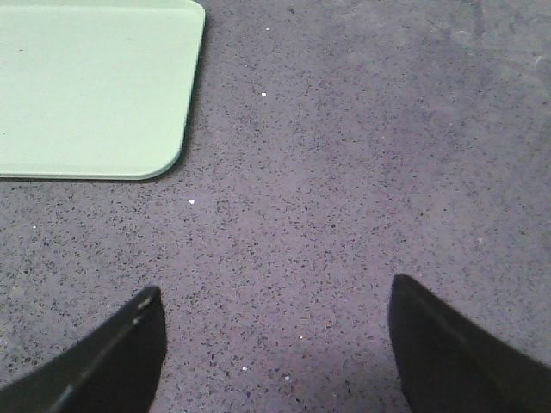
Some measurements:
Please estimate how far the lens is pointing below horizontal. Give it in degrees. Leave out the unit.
56
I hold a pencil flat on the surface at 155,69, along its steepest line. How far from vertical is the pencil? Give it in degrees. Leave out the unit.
90
